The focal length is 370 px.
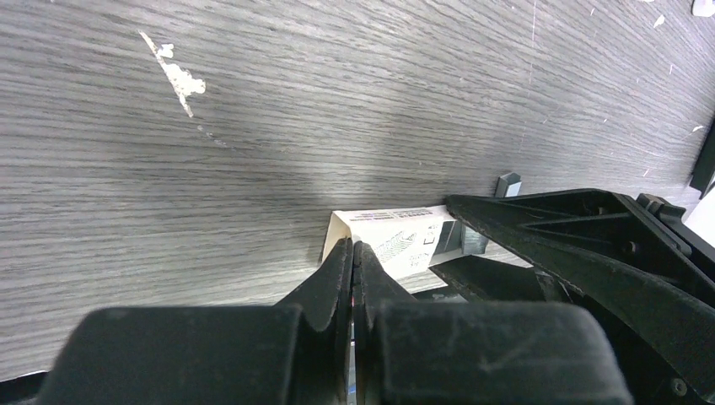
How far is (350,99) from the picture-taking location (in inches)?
5.10

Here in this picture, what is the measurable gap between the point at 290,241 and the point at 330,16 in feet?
0.27

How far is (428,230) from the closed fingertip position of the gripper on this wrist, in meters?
0.04

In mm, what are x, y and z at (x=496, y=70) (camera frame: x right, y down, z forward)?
(63, -61, 164)

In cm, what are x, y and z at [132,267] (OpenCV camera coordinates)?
(-7.2, 2.0, 11.6)

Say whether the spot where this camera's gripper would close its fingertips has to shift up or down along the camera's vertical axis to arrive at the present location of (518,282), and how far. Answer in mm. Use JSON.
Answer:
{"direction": "down", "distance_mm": 23}

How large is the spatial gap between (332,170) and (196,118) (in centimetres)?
5.3

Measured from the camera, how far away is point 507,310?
0.03 metres

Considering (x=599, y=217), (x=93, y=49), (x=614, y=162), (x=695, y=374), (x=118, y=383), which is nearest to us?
(x=118, y=383)

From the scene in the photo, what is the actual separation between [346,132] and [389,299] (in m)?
0.07

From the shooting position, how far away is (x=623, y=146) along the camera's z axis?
292mm

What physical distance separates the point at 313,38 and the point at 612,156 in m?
0.28

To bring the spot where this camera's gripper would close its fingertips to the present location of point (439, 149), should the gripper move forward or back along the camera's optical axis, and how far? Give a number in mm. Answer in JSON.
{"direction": "forward", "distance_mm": 20}

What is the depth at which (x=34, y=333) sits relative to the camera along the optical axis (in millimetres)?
109

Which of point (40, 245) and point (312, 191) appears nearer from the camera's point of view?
point (40, 245)

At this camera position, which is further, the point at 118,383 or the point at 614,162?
the point at 614,162

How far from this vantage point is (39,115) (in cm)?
8.5

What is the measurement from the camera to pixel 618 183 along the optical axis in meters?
0.33

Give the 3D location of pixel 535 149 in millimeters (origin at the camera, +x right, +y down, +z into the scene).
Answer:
(108, -33, 218)

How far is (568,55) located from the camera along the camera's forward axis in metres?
0.19

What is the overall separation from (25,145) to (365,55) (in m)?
0.10

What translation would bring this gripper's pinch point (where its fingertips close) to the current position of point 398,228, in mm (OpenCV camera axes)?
(20, -8, 10)

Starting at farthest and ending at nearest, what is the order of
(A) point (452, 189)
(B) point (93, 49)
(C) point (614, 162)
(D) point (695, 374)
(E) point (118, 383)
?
(C) point (614, 162) > (A) point (452, 189) > (D) point (695, 374) > (B) point (93, 49) > (E) point (118, 383)

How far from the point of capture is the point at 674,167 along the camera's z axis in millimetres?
401

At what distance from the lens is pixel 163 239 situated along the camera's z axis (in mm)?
117

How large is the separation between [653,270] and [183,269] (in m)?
0.17

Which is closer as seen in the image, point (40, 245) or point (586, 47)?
point (40, 245)
